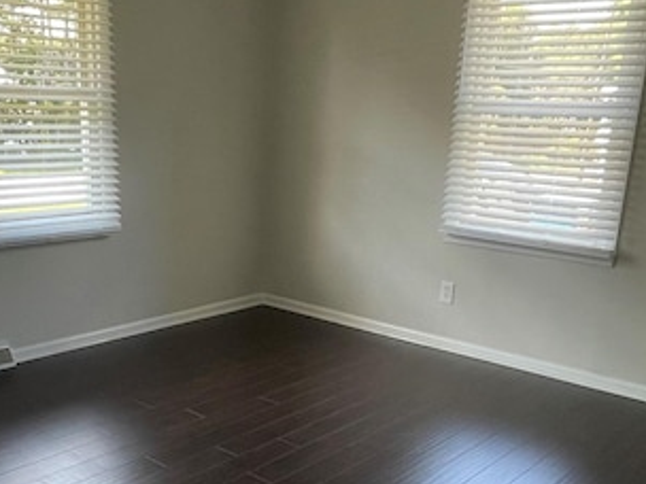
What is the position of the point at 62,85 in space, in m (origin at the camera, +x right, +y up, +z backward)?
(-1.33, 0.78, -3.85)

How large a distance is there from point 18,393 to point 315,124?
251 centimetres

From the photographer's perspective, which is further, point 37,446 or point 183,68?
point 183,68

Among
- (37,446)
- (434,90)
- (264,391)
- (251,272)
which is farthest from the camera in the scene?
(251,272)

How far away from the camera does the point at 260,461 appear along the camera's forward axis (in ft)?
9.40

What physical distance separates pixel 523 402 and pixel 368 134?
1.86 metres

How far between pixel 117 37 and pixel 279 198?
60.2 inches

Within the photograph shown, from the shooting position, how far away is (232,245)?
5024 mm

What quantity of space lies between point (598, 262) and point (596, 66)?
0.93 meters

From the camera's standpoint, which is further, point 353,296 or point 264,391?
point 353,296

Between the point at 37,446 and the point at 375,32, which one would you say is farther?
the point at 375,32

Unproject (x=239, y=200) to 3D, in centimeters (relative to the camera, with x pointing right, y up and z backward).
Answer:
(-57, 26, -502)

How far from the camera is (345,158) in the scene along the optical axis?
4.77 meters

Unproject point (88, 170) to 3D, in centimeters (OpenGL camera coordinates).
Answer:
(-127, 38, -403)

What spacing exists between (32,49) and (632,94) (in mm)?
2840

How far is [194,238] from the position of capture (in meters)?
4.74

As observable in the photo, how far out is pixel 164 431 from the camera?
3.08 m

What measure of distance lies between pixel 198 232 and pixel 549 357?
222 centimetres

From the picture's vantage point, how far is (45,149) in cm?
381

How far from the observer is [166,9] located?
4.35 meters

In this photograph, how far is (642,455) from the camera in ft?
10.4

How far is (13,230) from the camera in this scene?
12.1ft

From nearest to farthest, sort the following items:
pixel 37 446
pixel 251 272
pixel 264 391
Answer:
pixel 37 446 < pixel 264 391 < pixel 251 272
